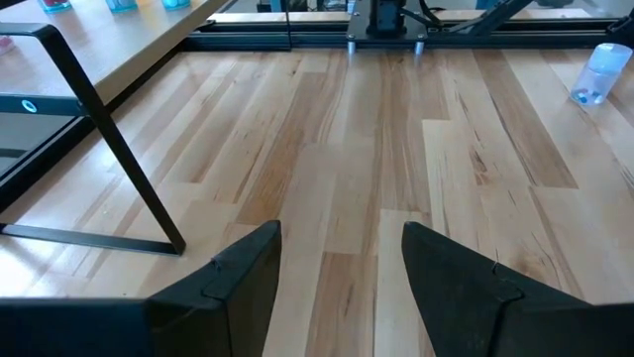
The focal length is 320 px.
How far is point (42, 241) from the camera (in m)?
0.28
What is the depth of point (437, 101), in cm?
40.3
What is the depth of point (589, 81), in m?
0.37
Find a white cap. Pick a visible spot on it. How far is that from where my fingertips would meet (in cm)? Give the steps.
Where the fingertips would meet: at (349, 237), depth ≈ 11.0 cm
White cap: at (610, 56), depth ≈ 33.9 cm
Forward = object depth - fingertip depth = 33.9 - 11.0 = 22.9 cm
Right of the fingertips ≈ 30.0 cm
Down from the fingertips ≈ -15.2 cm
Distance = sqrt(forward^2 + right^2 + down^2) = sqrt(22.9^2 + 30.0^2 + (-15.2)^2) = 40.7 cm
